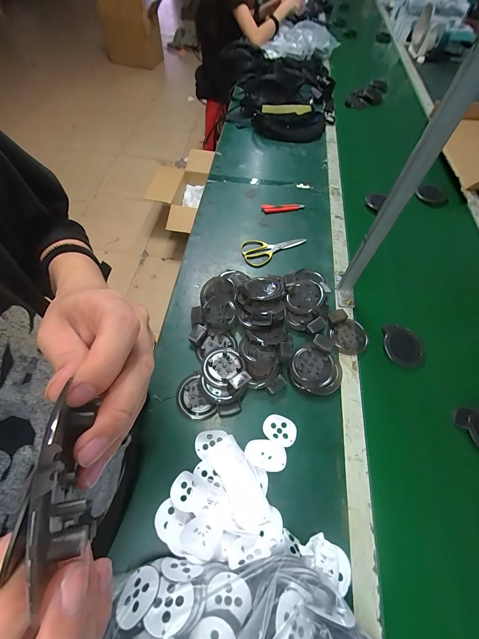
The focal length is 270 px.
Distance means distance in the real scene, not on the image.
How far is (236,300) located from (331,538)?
0.467 m

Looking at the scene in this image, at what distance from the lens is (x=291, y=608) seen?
1.149 ft

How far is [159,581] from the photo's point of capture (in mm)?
361

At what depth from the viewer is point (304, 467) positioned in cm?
49.2

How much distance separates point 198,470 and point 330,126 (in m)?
1.311

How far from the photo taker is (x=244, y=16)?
1.238 m

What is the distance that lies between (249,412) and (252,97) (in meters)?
1.138

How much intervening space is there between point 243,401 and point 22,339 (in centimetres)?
39.2

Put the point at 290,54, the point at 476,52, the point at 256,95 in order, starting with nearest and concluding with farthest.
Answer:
the point at 476,52, the point at 256,95, the point at 290,54

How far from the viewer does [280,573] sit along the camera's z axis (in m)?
0.368

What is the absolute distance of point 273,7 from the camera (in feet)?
4.335

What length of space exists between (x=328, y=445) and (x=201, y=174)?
1.662 meters

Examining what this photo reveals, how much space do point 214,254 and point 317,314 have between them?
317 millimetres

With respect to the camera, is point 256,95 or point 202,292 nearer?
point 202,292

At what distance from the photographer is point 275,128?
100.0 cm

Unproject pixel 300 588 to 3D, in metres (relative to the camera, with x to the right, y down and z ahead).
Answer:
(0.083, 0.367, 0.370)

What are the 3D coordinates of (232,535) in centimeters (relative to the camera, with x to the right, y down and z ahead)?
(-1.0, 33.0, 41.4)

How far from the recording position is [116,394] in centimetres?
12.3

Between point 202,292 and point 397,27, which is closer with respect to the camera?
point 202,292

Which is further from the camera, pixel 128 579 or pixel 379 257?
pixel 379 257

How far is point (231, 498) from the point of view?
443 millimetres

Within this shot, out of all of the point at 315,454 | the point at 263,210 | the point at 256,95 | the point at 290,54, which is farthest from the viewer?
the point at 290,54

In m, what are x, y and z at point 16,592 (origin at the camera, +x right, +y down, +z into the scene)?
(-0.076, 0.092, 0.092)
